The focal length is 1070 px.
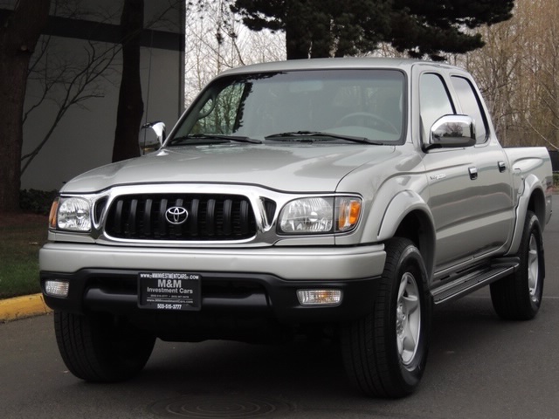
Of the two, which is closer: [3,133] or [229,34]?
[3,133]

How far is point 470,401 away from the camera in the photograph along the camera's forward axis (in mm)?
5652

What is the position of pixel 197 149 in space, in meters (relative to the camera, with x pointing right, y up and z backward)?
(-0.49, 0.36, -6.43)

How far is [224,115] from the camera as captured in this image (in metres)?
7.01

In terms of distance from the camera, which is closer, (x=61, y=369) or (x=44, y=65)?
(x=61, y=369)

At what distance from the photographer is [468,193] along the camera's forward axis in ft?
22.8

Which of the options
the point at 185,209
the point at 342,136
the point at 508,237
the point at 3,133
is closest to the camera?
the point at 185,209

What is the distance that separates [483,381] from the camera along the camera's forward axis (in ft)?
20.1

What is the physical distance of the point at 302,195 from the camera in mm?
5246

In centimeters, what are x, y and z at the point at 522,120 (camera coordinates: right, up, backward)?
(1142, 416, -5003)

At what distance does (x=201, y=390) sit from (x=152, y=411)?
1.78 feet

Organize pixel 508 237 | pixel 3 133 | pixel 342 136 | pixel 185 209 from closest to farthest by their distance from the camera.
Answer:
pixel 185 209 → pixel 342 136 → pixel 508 237 → pixel 3 133

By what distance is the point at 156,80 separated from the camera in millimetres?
22500

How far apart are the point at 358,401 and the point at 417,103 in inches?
79.5

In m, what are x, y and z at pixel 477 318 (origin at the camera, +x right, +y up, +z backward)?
(1.59, -0.87, -8.54)

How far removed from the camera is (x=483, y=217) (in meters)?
7.23

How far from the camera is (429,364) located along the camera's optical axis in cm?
666

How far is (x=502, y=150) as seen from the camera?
26.0ft

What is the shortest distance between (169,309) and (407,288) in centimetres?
137

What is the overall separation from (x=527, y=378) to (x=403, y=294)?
101 centimetres

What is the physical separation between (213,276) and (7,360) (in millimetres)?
2406

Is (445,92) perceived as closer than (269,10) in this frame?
Yes

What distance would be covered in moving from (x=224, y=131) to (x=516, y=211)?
250 centimetres
